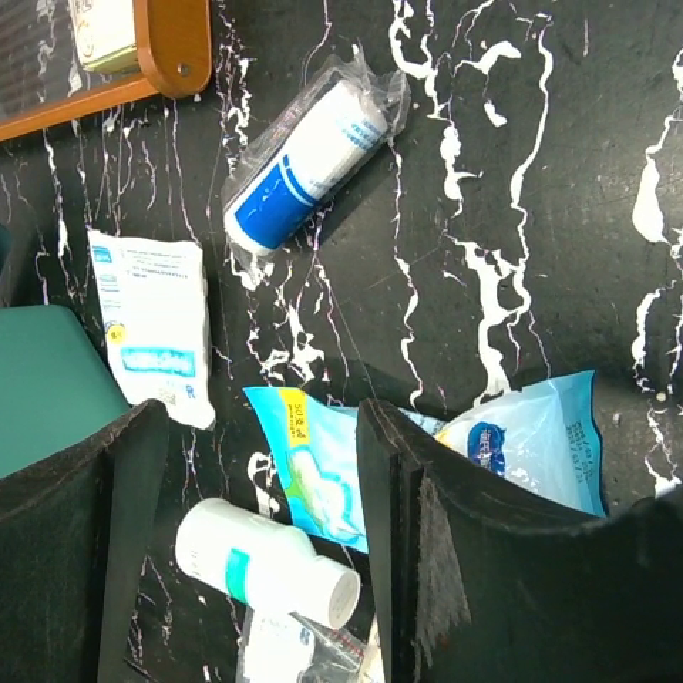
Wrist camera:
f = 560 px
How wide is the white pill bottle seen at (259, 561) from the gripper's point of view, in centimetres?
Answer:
4.2 cm
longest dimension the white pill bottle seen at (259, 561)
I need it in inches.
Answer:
4.1 in
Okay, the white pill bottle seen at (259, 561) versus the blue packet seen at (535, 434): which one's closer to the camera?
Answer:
the blue packet
